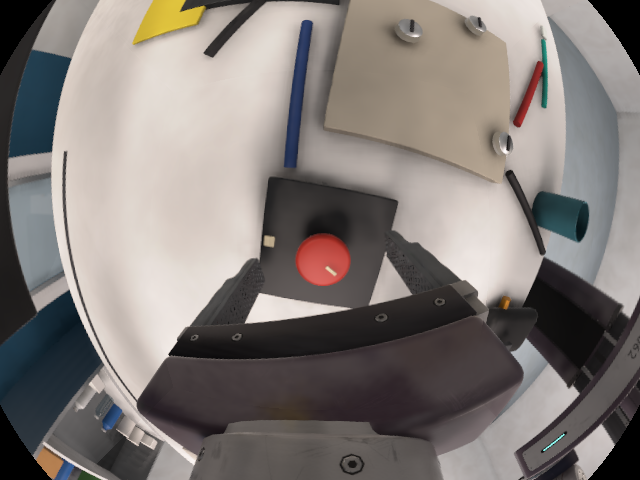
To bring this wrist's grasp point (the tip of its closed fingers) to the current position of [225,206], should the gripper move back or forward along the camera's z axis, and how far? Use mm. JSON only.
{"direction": "forward", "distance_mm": 19}

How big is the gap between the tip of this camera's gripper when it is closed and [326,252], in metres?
0.014

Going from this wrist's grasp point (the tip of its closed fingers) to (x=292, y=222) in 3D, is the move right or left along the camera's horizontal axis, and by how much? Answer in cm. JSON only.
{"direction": "left", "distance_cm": 2.7}

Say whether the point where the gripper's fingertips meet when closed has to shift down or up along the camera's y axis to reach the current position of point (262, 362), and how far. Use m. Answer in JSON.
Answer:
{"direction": "down", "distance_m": 0.020}

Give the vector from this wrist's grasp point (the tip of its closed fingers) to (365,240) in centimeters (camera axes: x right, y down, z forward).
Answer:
(4.0, -1.5, 1.4)

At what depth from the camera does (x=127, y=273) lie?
0.769 feet

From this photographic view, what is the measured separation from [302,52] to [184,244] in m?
0.238

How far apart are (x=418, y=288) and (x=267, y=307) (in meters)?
0.182

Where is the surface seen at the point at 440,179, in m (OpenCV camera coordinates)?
(0.123, -0.062, 0.192)

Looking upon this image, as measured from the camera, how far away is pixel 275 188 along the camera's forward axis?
0.185 meters

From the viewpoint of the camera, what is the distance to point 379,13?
0.123 meters

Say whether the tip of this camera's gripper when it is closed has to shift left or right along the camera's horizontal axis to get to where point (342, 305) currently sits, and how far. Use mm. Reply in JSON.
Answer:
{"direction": "right", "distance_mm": 22}

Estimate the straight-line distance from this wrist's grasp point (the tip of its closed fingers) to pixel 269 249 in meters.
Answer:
0.053

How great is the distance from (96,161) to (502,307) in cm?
63.8

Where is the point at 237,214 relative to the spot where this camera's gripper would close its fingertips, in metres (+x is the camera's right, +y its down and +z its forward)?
(-0.085, -0.041, 0.022)

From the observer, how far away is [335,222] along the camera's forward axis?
0.194m

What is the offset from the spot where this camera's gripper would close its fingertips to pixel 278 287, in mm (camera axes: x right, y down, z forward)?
(-44, 33, 30)

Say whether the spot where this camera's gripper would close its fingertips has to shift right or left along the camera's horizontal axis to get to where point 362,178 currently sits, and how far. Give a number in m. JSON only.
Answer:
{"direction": "right", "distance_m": 0.038}

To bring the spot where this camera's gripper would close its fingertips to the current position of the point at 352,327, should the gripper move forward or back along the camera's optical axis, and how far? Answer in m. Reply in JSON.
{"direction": "back", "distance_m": 0.122}

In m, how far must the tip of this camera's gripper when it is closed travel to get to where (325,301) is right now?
0.060
